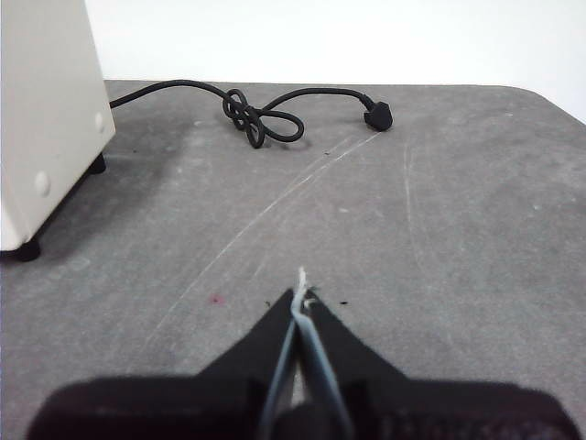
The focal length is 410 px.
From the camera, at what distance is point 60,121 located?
0.33 metres

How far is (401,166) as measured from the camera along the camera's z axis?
1.503 feet

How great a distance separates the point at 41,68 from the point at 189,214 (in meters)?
0.15

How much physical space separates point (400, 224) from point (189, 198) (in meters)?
0.20

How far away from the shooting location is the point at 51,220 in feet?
1.17

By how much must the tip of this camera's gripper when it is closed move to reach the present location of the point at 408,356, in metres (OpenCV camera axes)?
(0.065, 0.057, 0.115)

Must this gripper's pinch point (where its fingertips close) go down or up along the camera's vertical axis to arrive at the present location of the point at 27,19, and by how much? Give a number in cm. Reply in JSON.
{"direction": "up", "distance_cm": 16.1}

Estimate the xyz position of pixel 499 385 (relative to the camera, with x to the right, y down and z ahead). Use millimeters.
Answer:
(27, 23, 57)

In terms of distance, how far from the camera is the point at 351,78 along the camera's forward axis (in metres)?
0.72

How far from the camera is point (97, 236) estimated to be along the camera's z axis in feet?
1.11

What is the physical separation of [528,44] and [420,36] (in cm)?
17.9

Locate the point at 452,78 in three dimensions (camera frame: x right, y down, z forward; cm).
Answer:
(26.3, -24.3, 71.7)

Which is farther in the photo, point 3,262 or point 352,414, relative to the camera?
point 3,262

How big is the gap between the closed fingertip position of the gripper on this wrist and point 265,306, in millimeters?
151

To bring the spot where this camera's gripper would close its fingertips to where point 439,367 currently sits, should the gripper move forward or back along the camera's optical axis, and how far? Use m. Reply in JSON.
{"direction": "forward", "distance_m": 0.109}

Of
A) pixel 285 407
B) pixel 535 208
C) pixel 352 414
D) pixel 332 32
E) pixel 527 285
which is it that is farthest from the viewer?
pixel 332 32

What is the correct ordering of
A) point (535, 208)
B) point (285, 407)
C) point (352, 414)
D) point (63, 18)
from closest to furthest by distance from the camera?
point (352, 414) → point (285, 407) → point (63, 18) → point (535, 208)

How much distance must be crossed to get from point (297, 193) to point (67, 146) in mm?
201

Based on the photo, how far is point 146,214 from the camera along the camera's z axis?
36.9cm

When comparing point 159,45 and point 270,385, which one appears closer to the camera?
point 270,385

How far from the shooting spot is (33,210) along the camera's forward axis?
291 mm

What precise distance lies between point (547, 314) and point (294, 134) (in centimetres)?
34.9

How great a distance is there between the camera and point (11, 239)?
0.27m

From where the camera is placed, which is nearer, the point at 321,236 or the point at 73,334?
the point at 73,334

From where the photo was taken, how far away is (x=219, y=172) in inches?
17.19

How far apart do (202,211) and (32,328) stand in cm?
15.9

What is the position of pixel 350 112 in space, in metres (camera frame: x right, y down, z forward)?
(0.072, -0.154, 0.599)
